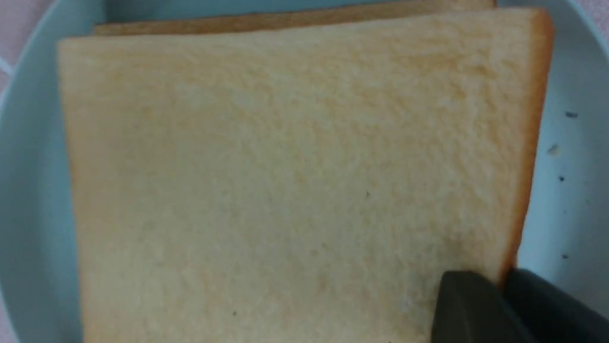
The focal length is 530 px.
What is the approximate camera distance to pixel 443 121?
0.118 m

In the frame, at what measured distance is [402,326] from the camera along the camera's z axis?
0.122 meters

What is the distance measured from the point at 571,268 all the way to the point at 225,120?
10.9 cm

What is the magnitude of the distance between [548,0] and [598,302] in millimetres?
85

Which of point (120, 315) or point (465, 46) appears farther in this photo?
point (120, 315)

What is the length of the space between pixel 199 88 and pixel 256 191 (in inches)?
1.13

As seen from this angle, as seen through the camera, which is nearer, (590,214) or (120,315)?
(120,315)

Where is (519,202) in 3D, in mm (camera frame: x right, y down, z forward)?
(46, 7, 116)

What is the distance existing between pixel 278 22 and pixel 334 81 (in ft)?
0.139

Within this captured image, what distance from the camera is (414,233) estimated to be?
120 mm

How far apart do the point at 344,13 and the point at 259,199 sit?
0.062 meters

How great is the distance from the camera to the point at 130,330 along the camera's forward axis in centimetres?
13.7

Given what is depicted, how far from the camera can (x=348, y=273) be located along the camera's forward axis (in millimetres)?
124

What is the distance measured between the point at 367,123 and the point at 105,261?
76 mm

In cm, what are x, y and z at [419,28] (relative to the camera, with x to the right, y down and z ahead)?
(2.5, -3.1, 11.9)

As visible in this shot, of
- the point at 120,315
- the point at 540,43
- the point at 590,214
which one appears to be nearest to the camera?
the point at 540,43

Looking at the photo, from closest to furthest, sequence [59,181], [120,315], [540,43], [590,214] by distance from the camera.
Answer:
1. [540,43]
2. [120,315]
3. [590,214]
4. [59,181]

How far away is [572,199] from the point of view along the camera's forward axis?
16.0cm

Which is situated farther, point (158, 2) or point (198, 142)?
point (158, 2)

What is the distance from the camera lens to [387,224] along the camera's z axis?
0.122 m

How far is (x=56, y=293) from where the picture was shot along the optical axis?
0.598 ft

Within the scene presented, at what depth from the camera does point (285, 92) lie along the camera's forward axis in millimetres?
125

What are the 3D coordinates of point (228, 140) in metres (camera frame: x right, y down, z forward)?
(-0.018, -0.008, 0.129)
